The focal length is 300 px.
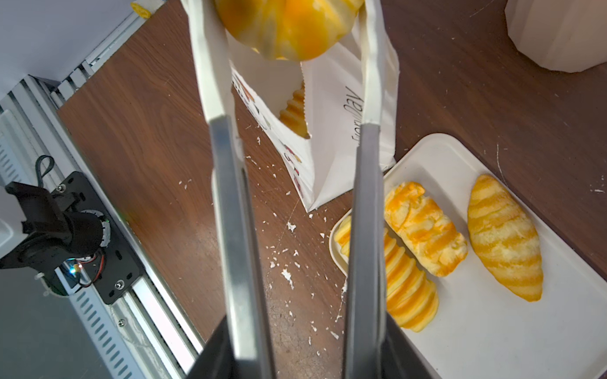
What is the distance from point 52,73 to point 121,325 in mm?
451

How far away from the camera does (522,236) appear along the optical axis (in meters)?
0.354

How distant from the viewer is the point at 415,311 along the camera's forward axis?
1.226 feet

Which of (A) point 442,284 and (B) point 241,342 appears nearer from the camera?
(B) point 241,342

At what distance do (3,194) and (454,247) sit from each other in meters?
0.516

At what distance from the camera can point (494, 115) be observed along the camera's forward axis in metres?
0.415

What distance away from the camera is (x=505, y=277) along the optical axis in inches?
14.36

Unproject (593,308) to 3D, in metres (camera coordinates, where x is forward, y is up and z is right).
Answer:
(0.369, -0.128, 0.337)

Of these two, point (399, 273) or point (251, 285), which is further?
point (399, 273)

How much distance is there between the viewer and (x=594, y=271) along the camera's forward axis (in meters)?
0.368

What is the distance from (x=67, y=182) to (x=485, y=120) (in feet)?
2.099

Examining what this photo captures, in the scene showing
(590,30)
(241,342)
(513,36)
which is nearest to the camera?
(241,342)

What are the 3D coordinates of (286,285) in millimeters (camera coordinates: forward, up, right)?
(423, -123, -24)

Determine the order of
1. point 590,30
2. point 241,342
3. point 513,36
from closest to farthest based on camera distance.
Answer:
1. point 241,342
2. point 590,30
3. point 513,36

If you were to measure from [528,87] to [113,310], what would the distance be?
2.187 ft

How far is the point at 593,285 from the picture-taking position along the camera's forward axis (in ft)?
1.221

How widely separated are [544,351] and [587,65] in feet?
1.099

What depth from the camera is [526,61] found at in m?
0.421

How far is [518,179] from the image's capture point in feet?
1.316

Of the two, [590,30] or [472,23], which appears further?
[472,23]

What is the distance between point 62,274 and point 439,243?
0.529 m

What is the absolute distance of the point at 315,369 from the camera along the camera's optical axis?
398 mm

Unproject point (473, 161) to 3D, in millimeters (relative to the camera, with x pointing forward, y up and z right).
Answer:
(405, 36, 228)
